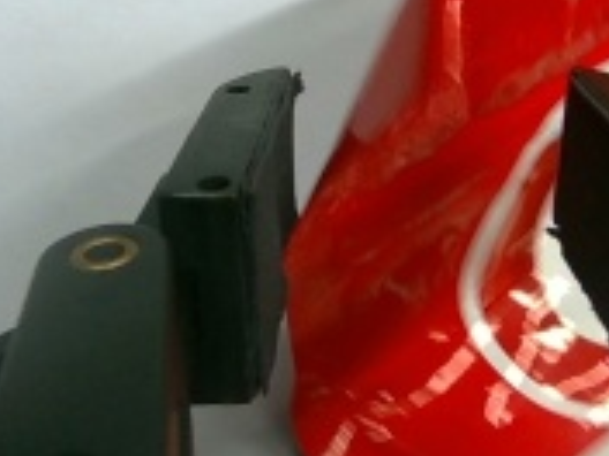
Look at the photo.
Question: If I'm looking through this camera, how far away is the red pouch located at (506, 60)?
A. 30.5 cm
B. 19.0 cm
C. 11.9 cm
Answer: C

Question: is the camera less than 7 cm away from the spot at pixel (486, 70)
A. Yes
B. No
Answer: B

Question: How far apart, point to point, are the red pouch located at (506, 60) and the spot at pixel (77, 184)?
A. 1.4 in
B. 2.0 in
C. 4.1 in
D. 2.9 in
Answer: D

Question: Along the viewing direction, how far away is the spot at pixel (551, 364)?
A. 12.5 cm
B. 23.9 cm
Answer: A

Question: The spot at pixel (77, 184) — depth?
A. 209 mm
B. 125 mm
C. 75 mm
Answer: B

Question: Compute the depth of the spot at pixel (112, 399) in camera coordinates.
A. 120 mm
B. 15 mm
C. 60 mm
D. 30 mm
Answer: C

